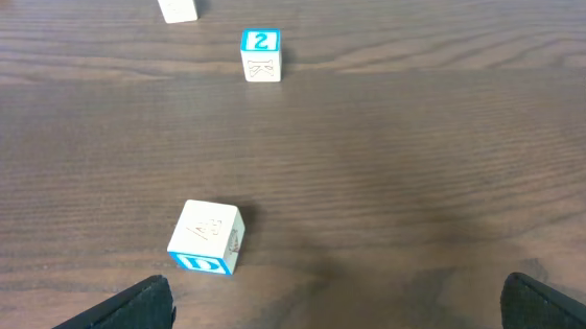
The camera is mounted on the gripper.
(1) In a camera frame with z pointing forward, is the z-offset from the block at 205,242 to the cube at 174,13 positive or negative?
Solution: positive
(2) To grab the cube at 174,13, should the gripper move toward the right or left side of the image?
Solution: left
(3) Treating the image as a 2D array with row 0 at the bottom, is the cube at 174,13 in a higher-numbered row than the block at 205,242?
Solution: yes
